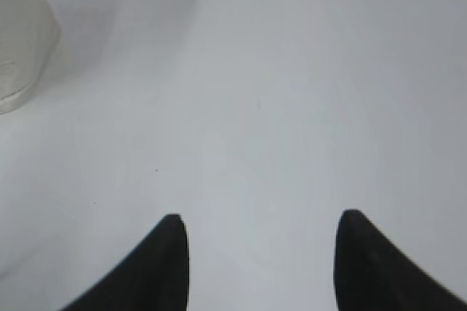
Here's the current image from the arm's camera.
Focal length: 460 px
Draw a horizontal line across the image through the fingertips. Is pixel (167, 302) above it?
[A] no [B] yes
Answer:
[A]
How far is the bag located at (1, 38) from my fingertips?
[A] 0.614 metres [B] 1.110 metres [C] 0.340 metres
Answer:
[C]
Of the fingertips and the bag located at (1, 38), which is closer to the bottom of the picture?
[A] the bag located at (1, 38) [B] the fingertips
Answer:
[B]
